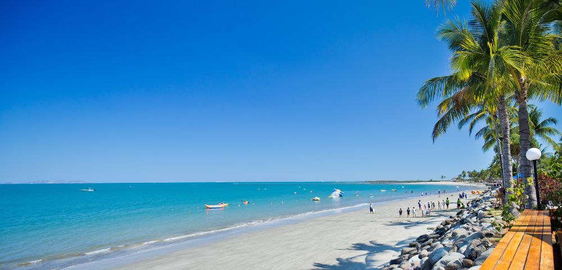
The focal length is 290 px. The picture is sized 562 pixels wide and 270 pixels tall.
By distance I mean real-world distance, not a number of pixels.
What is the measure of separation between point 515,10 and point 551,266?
26.8 feet

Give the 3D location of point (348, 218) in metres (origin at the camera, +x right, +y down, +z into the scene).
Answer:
(7.25, 8.93, 30.50)

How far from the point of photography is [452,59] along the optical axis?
33.2 feet

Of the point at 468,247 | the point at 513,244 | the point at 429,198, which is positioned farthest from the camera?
the point at 429,198

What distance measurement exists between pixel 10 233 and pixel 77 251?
656 inches

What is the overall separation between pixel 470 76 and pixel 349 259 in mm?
9373

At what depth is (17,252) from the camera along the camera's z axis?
1989 centimetres

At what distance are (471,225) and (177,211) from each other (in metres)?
41.8

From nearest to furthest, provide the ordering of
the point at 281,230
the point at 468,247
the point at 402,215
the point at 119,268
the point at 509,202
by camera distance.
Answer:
the point at 468,247 < the point at 509,202 < the point at 119,268 < the point at 281,230 < the point at 402,215

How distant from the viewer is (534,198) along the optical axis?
8852mm

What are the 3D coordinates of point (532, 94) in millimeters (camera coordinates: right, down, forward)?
(9835, -1593, 11148)

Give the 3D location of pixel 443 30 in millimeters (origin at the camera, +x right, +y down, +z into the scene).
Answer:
(6322, -4073, 11078)

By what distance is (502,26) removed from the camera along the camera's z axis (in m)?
9.80

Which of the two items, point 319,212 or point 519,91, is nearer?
point 519,91

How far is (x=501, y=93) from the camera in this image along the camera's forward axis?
431 inches

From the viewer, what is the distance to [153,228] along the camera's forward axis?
2838 centimetres

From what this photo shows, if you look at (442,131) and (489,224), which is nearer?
(489,224)

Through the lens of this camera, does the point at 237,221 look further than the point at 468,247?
Yes

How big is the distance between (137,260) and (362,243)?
13.1 meters

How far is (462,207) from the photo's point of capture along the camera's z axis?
30906mm

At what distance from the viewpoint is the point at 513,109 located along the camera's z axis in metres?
19.5

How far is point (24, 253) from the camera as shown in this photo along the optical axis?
63.7 ft

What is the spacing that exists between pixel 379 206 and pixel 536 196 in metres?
37.9
